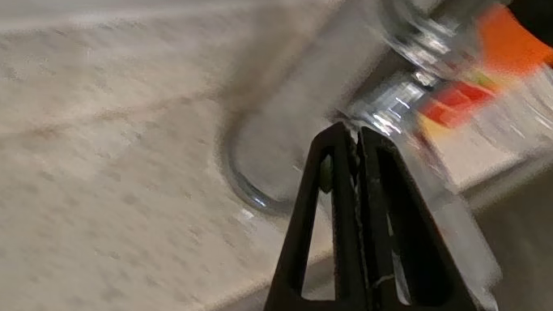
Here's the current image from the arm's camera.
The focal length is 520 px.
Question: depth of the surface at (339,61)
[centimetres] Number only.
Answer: 18.2

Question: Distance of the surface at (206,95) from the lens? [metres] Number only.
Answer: 0.242

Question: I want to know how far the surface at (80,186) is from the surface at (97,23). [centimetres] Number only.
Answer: 6.7

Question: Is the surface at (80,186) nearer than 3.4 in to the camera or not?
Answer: nope

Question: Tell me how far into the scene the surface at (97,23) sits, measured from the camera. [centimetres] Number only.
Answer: 21.5

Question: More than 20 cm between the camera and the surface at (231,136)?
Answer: yep

